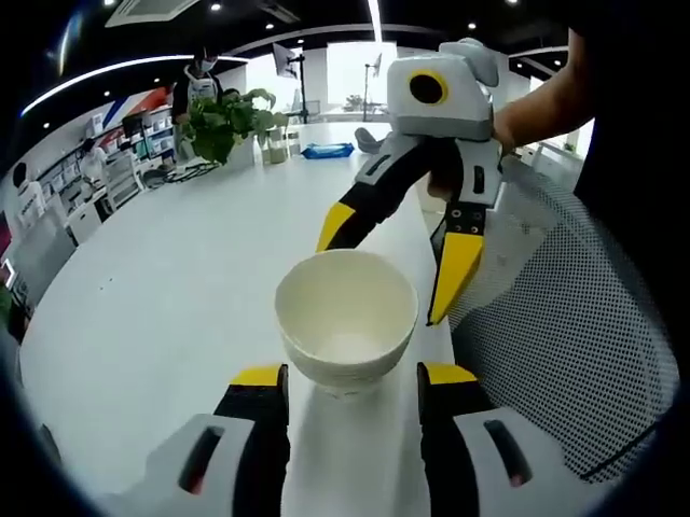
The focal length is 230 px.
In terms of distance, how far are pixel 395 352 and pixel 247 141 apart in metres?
0.809

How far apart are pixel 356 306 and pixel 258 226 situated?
1.017 feet

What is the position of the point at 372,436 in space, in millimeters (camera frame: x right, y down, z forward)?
(17, 143, 139)

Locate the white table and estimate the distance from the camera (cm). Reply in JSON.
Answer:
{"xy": [173, 280], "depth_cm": 27.4}

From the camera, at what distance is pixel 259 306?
0.246 m

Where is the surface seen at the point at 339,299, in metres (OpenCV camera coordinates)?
(-0.007, 0.026, 0.136)

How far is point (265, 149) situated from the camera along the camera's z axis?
70.7cm

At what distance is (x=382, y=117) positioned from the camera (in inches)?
110.61

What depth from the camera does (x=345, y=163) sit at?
0.668 meters

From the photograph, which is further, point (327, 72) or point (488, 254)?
point (327, 72)

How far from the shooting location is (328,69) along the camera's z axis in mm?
3990

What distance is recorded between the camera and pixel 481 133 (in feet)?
0.400

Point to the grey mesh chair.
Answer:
(582,355)

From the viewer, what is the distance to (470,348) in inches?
9.35

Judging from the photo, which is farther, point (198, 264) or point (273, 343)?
point (198, 264)

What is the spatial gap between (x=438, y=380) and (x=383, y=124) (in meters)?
1.866

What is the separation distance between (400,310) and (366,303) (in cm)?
2.3

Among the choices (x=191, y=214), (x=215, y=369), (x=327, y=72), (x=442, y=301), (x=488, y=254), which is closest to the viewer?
(x=442, y=301)

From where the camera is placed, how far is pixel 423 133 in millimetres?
150
